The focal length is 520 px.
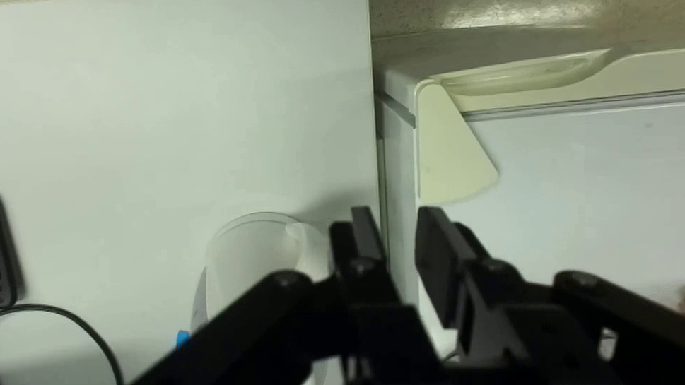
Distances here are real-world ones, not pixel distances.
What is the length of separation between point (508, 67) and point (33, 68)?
0.531 meters

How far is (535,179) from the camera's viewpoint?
0.540 metres

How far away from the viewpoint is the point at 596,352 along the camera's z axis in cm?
9.7

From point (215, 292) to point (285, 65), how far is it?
0.274 metres

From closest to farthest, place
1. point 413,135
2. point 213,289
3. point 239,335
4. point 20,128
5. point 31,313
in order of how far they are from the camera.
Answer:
point 239,335, point 413,135, point 213,289, point 20,128, point 31,313

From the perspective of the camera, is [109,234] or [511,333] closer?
[511,333]

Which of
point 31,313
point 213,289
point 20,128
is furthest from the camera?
point 31,313

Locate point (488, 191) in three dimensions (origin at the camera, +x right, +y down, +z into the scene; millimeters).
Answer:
(148, -1, 543)

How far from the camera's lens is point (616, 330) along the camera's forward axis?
116 millimetres

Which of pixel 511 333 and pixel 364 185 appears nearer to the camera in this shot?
pixel 511 333

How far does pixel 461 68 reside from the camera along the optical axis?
0.526 meters

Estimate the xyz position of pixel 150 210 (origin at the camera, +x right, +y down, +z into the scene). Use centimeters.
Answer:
(-24.7, 2.3, 64.8)

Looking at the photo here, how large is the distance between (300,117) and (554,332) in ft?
1.800

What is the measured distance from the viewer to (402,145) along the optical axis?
55.3cm

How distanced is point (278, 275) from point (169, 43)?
21.34 inches

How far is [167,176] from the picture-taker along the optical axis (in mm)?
637

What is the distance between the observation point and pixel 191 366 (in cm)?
9.3

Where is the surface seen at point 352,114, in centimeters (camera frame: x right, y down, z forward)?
(1.1, -9.6, 63.3)

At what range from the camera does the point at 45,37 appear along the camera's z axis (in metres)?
0.579

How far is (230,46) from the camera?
599mm

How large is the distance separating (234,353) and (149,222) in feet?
1.975

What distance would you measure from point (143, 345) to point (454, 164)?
49.0 centimetres

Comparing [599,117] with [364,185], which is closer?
[599,117]
